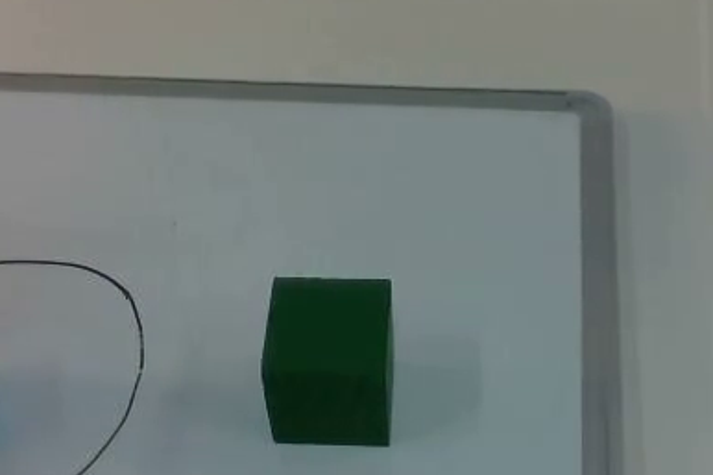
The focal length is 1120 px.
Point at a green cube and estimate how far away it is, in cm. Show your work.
Location: (327, 341)
Opposite edges: (326, 443), (329, 280)
Size in the image = sqrt((329 - 326)^2 + (443 - 280)^2) = 163 px
Real size ≈ 6.7 cm
Distance = focal length * real size / size in the image = 1120 * 6.7 / 163 = 46.0 cm
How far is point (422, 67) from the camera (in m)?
0.640
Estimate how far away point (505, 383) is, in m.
0.486
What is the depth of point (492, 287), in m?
0.523
